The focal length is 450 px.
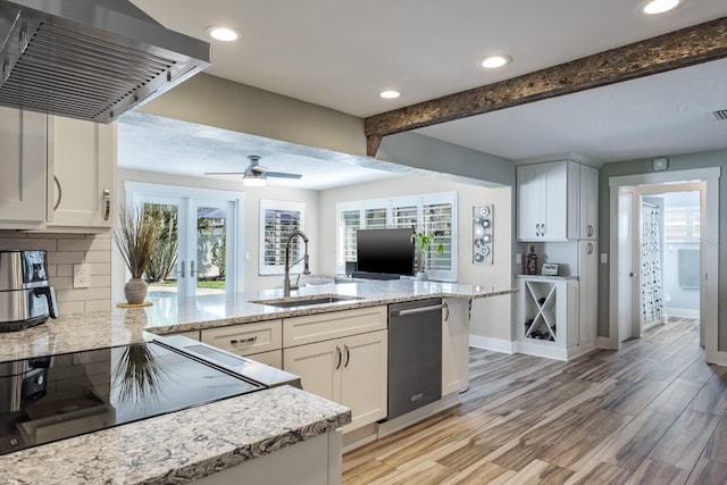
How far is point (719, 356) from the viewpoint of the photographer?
15.6 feet

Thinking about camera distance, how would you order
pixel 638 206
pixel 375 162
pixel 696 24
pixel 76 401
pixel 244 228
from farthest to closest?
pixel 244 228
pixel 638 206
pixel 375 162
pixel 696 24
pixel 76 401

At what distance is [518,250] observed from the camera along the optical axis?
5.51 m

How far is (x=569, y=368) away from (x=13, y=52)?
16.3ft

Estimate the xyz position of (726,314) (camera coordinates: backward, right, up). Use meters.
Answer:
(-4.74, 3.80, -0.75)

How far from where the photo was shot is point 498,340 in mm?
5457

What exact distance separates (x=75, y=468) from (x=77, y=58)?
100cm

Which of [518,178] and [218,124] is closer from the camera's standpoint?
[218,124]

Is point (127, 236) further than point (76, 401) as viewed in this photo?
Yes

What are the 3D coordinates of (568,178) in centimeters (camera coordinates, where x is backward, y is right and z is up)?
(-500, 227, 70)

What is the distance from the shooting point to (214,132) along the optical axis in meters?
2.81

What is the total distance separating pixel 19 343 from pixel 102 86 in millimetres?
981

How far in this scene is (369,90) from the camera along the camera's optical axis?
2.99 m

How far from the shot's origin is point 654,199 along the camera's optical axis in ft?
24.2

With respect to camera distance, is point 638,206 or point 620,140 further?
point 638,206

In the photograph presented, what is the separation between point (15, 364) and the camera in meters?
1.37

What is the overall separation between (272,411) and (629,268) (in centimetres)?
629

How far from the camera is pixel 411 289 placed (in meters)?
3.73

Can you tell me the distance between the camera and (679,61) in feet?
7.26

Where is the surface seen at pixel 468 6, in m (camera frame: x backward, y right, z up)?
(-1.95, 0.45, 1.02)

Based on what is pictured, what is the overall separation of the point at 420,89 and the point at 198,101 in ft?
4.60

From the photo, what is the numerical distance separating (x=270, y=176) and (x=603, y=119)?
11.0 feet

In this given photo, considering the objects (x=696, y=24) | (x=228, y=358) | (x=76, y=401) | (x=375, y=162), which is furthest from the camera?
(x=375, y=162)
